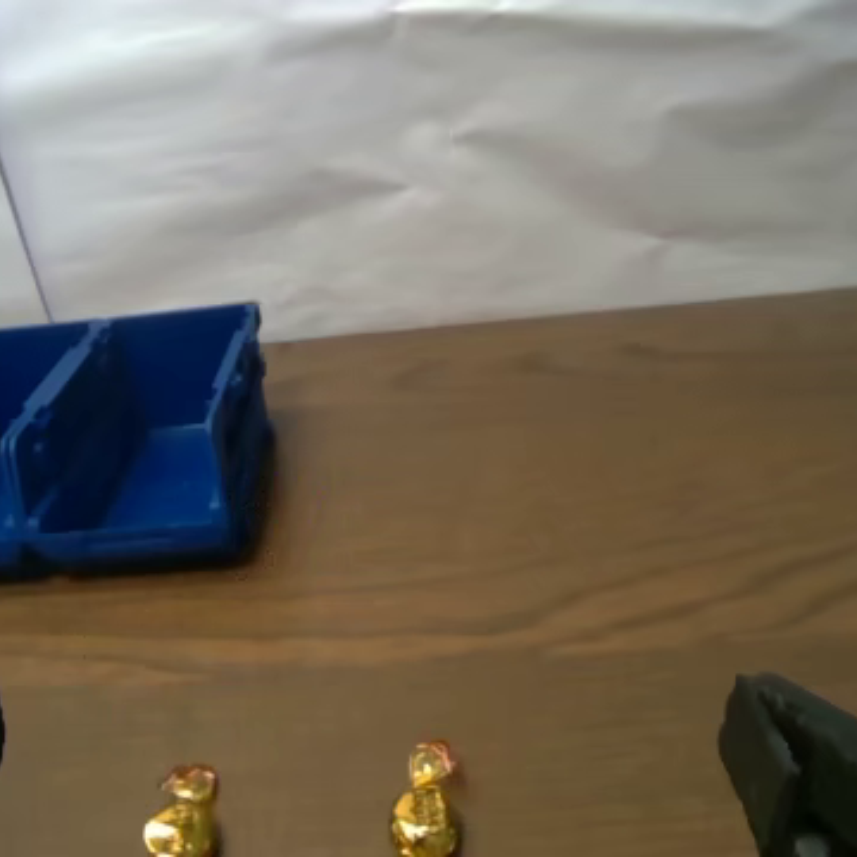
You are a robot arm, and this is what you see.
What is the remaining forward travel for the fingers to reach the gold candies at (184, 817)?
Approx. 94 millimeters.
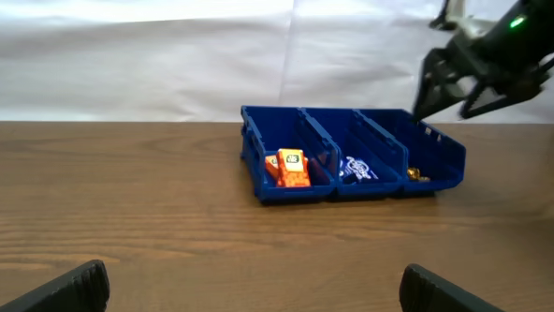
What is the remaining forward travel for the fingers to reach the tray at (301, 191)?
Approx. 267 millimeters.
